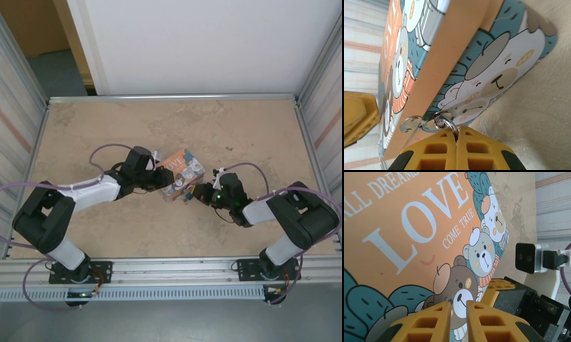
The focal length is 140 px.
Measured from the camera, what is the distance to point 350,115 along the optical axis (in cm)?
10.8

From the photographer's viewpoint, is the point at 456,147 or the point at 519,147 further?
the point at 519,147

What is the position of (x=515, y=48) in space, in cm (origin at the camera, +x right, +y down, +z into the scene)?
(2.7, -1.7, 6.5)

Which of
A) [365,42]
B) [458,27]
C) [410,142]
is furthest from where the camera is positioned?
[365,42]

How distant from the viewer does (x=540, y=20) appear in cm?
6.3

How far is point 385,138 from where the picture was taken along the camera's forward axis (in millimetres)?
109

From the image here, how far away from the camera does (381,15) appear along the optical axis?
681mm

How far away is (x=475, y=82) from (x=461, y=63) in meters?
0.02

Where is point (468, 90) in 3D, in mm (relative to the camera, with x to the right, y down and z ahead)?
(6, 3, 81)

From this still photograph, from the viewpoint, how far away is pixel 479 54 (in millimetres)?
61

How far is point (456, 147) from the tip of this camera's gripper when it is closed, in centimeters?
2.7

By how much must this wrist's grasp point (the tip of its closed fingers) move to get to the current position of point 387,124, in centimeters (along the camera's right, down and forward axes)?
(-5.4, -0.5, 0.9)

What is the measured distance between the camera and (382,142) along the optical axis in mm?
119

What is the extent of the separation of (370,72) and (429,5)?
2.382 feet

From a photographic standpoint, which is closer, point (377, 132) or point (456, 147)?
point (456, 147)

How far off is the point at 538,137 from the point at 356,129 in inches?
5.90

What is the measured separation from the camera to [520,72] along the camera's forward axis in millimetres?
84

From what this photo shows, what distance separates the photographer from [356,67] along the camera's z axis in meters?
0.62

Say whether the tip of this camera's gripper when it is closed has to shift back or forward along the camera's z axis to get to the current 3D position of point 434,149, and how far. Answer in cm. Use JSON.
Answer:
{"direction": "back", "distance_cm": 2.0}

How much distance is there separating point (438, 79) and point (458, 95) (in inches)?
0.98

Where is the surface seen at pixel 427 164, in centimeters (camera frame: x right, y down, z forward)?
(-1.4, 3.5, 6.1)

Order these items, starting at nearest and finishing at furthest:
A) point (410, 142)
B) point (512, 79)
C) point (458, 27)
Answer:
point (458, 27) → point (512, 79) → point (410, 142)

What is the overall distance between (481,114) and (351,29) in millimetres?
755

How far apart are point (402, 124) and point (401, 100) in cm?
1.8

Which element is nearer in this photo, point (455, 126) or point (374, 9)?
point (455, 126)

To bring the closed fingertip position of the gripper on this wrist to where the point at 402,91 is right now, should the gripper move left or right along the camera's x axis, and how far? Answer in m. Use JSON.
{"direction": "left", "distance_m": 0.029}

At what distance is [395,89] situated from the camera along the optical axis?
0.09 meters
